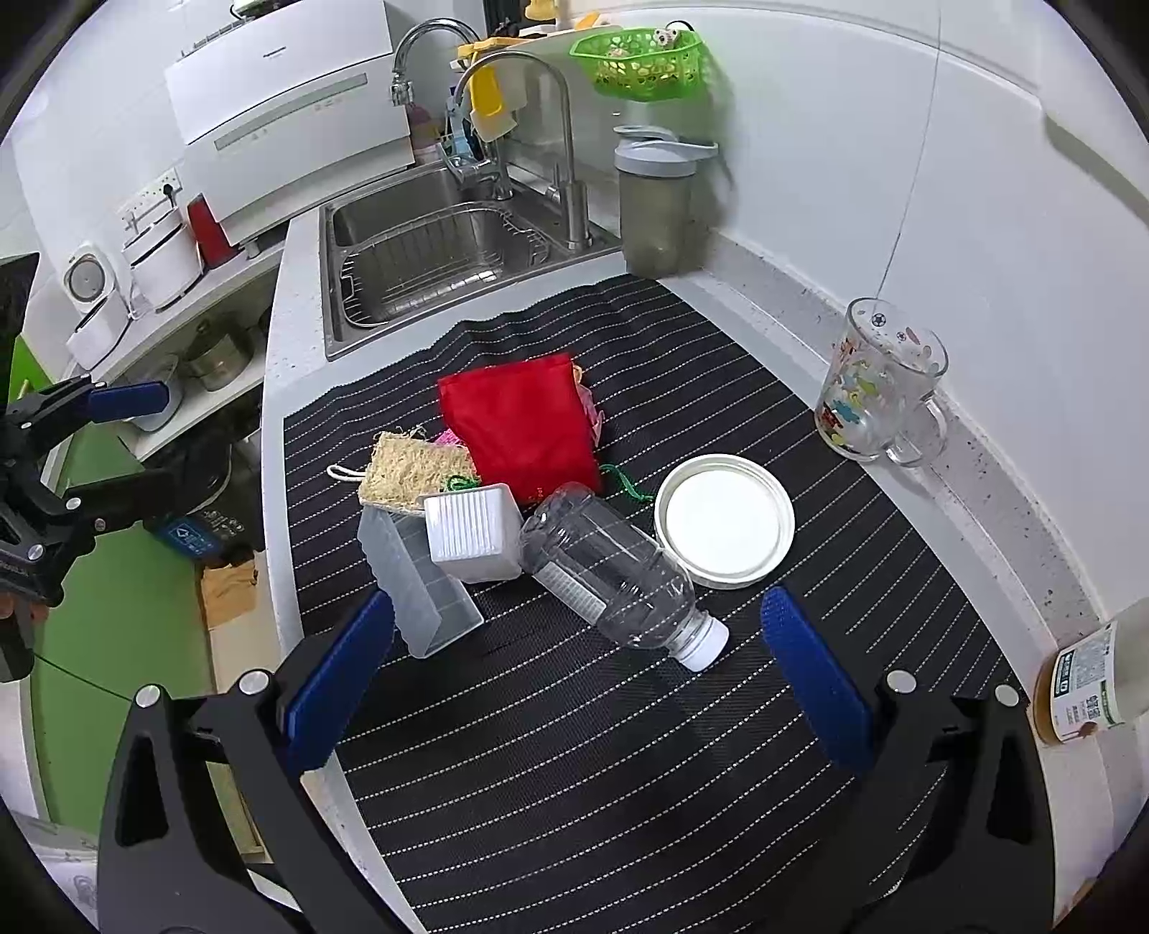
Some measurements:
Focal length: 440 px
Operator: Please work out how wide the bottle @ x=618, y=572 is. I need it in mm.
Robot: 57 mm
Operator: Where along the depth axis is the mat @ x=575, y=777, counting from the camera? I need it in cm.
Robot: 20.4 cm
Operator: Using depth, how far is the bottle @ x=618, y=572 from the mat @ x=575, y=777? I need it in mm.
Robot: 124 mm
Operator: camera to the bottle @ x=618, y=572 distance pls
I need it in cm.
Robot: 22.7 cm
